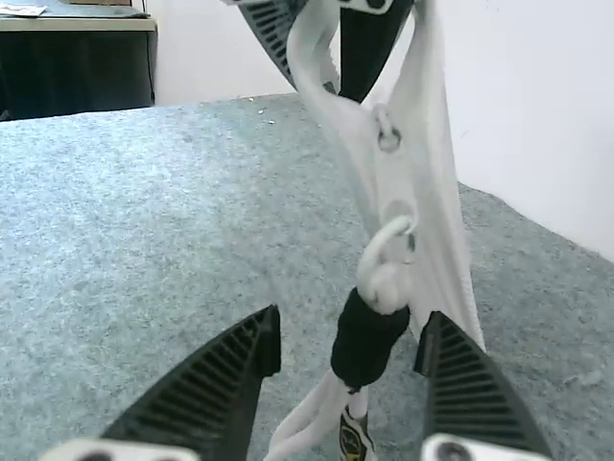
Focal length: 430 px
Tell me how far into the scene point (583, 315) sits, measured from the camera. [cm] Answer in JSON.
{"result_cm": 31.6}
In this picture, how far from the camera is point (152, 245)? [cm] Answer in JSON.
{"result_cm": 32.8}
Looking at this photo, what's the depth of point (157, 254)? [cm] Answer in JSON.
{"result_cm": 32.1}
